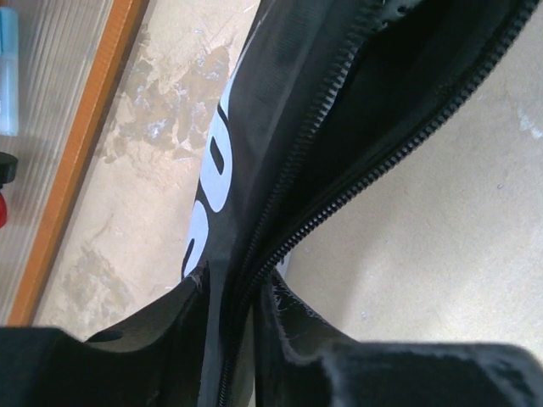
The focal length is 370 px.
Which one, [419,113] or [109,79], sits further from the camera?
[109,79]

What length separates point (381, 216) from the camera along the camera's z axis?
0.241 meters

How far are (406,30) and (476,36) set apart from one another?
0.053ft

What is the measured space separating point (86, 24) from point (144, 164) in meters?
0.139

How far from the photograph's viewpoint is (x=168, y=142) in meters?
0.303

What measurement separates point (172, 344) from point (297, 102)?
6.8 centimetres

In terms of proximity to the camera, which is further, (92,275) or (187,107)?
(92,275)

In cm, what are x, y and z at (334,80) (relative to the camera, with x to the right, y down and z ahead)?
(1.6, -3.1, 9.3)

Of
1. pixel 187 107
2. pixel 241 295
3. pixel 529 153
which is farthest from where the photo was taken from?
pixel 187 107

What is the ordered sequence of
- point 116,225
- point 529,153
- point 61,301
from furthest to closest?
point 61,301 > point 116,225 > point 529,153

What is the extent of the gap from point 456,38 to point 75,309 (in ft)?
1.331

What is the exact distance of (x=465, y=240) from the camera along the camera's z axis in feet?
0.733

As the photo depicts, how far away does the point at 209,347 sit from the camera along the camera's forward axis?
124 mm

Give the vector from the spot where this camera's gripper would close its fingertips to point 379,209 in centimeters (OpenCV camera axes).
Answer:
(8.4, -2.3, 9.4)

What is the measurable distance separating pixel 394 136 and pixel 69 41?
0.349m

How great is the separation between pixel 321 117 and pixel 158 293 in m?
0.274

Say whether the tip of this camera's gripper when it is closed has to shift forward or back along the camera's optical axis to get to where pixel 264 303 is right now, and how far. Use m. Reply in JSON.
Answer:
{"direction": "back", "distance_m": 0.045}

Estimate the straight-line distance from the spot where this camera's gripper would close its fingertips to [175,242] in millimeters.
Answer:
178

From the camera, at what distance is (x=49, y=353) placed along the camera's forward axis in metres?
0.036

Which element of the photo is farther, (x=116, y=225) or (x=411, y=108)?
(x=116, y=225)

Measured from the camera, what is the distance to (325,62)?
94mm

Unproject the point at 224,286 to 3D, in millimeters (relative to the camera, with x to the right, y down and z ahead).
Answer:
(-16, 27, 119)

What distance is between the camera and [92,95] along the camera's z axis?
0.306 metres

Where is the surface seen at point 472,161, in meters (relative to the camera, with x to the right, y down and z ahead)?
(0.118, -0.025, 0.218)

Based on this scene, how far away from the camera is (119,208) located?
332mm

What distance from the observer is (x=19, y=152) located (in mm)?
368

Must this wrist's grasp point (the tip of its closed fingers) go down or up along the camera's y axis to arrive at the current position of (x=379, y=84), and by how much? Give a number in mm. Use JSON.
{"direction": "up", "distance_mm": 57}
